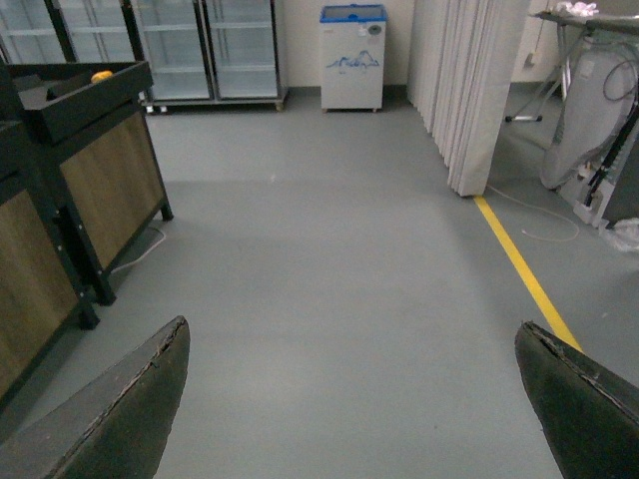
1. Give me the depth of point (102, 407). Roughly is fine. Reply in plain English.
The z-distance from the camera to point (102, 407) is 3 in.
2. Depth-wise, point (164, 422) or point (80, 312): which comes first? Reply in plain English.
Looking at point (164, 422) and point (80, 312), what sits nearer the lens is point (164, 422).
3. For point (132, 438) and point (495, 58), which is farther from the camera? Reply in plain English.
In terms of distance to the camera, between point (132, 438) and point (495, 58) the larger belongs to point (495, 58).
4. How far from the camera would you say point (137, 435) is? Roughly is fine. Reply in plain English.
The estimated depth of point (137, 435) from the camera is 3 in.
5. How far back from the lens is point (532, 346)? Roughly is fine. Reply in plain English.
From the lens, point (532, 346) is about 4 in away.
6. Taking depth into account, what's the distance between point (532, 346) and point (132, 438)? Roughly is fine. Reply in plain English.
The distance separating point (532, 346) and point (132, 438) is roughly 3 in.
